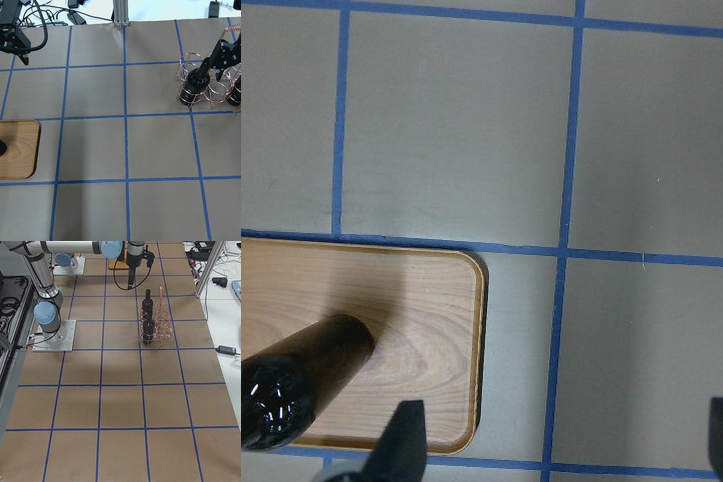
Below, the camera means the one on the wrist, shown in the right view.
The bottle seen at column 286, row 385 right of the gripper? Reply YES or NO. NO
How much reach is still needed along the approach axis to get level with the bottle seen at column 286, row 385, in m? 0.176 meters
